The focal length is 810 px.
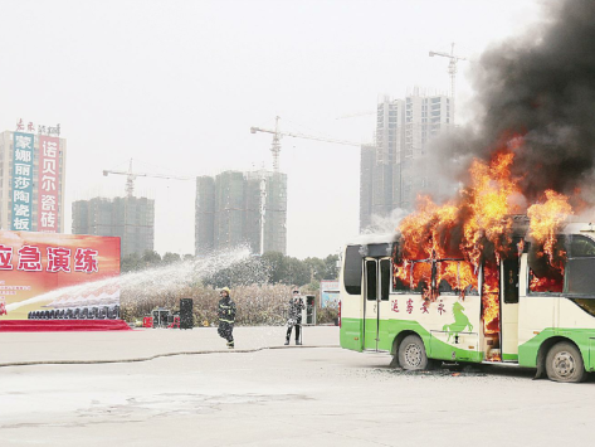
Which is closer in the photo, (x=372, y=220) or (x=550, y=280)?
(x=550, y=280)

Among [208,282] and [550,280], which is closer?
[550,280]

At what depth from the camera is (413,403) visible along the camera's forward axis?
10404 mm

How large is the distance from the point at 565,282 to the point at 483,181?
2864mm

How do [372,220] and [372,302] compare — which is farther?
[372,220]

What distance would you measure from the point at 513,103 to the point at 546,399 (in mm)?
7124

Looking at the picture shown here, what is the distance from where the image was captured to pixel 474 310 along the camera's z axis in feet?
47.3

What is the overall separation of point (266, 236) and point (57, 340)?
37243 mm

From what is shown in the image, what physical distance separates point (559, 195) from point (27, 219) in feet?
200

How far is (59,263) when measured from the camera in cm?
3227

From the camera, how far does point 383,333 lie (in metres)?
15.8

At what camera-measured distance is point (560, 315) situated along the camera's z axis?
13410 millimetres

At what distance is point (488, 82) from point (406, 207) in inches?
125

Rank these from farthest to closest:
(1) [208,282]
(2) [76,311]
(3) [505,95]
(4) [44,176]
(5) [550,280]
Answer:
1. (4) [44,176]
2. (1) [208,282]
3. (2) [76,311]
4. (3) [505,95]
5. (5) [550,280]

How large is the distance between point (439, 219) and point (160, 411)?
7.16 metres

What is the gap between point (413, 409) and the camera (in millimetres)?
9754

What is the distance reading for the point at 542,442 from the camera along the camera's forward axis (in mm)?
7602

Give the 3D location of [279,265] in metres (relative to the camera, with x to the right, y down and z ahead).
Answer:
(-1.36, 3.21, 62.89)

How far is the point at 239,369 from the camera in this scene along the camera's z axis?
15420mm

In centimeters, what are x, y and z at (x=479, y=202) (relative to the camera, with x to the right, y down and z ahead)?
(333, -39, 1496)

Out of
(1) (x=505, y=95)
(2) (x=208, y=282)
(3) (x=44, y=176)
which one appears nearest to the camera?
(1) (x=505, y=95)

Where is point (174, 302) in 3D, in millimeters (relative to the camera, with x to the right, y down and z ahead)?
(-5760, 3703, 37962)

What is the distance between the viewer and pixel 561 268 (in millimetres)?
13529
